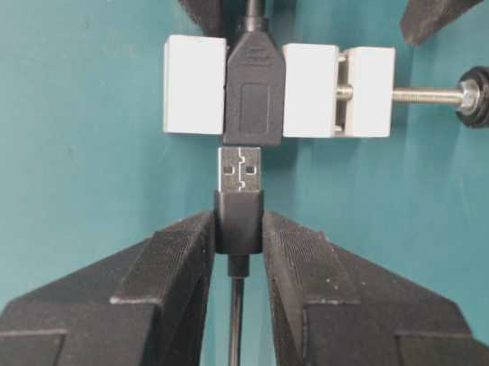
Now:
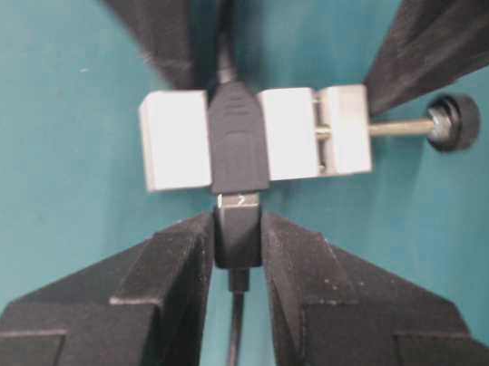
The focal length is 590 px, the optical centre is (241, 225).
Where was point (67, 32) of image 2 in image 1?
out of view
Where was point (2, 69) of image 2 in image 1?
[22, 30]
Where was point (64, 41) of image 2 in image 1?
out of view
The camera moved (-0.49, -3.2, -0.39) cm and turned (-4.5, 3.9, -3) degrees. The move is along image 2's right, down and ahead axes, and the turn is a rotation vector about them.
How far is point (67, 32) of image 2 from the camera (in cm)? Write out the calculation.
Same point in image 1: out of view, so can't triangulate
Depth by eye: about 17.7 cm
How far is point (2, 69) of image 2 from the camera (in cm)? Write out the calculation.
Same point in image 1: (22, 30)
Lens distortion: small
Corrected for the turn = (22, 30) rotated by (4.5, -3.9, 3) degrees = (-20, -42)
Parallax in y = -42 - 69 = -111 px
Pixels from centre = -42 - 225 = -267 px
Depth = (focal length * move down - pixels from centre * move ahead) / parallax = (590 * (-3.2) - (-267) * (-0.39)) / (-111) = (-1888 - 104.13) / (-111) = -1992.13 / (-111) = 17.9 cm
